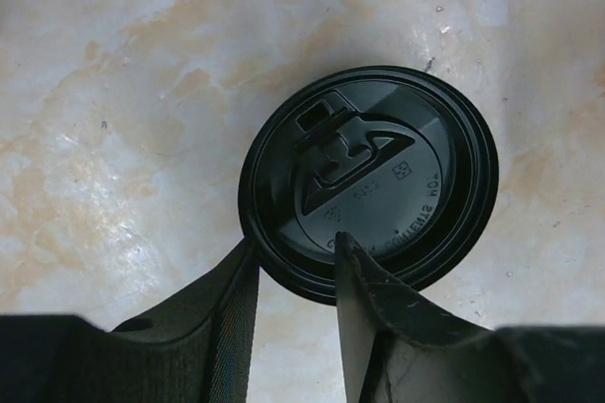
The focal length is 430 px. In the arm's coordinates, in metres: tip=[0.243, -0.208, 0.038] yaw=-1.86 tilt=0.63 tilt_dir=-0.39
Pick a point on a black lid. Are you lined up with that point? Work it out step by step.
Black lid: at (369, 165)
Going straight down, the gripper lands at: (294, 234)
Error right in the image ≈ 0.027 m
Error up in the image ≈ 0.026 m
Image right, in the arm's axes = (cos(yaw), sin(yaw)) = (cos(-1.86), sin(-1.86)) = (-0.285, -0.958)
Image up, in the arm's axes = (-sin(yaw), cos(yaw)) = (0.958, -0.285)
Move = error right × image right + error up × image up = 0.027 × (-0.285, -0.958) + 0.026 × (0.958, -0.285) = (0.017, -0.033) m
New position = tip + move = (0.243, -0.208) + (0.017, -0.033) = (0.260, -0.241) m
Length of the move = √(0.017² + (-0.033)²) = 0.037 m
Lined up (within 0.02 m)? 0.037 ≥ 0.02, so no
